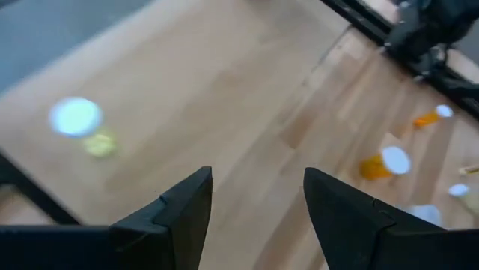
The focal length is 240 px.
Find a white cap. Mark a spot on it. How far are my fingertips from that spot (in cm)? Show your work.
Where the fingertips would meet: pixel (263, 179), depth ≈ 11.0 cm
White cap: pixel (397, 160), depth ≈ 38.5 cm
Forward = object depth − fingertip depth = 38.5 − 11.0 = 27.5 cm
Right of the fingertips ≈ 24.0 cm
Down from the fingertips ≈ 1.9 cm
Total distance = √(forward² + right² + down²) = √(27.5² + 24.0² + 1.9²) = 36.5 cm
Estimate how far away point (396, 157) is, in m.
0.388
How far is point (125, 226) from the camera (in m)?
0.057
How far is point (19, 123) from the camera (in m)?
0.201
